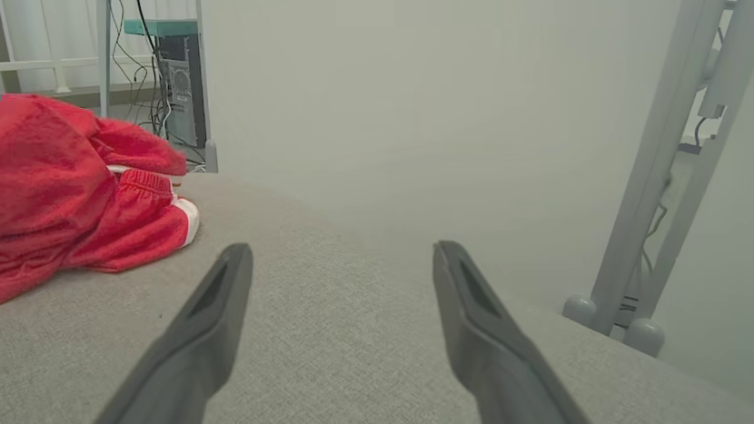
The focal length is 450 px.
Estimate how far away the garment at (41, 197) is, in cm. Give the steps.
Physical span ≈ 12.9 cm
Opposite edges: (13, 95), (62, 269)
Apparent span = √((62 − 13)² + (269 − 95)²) = 181 px
Depth = focal length × physical span / apparent span = 450 × 12.9 / 181 = 32.1 cm
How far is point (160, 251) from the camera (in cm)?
35.8
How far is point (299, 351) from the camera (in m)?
0.27
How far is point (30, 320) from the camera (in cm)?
28.9
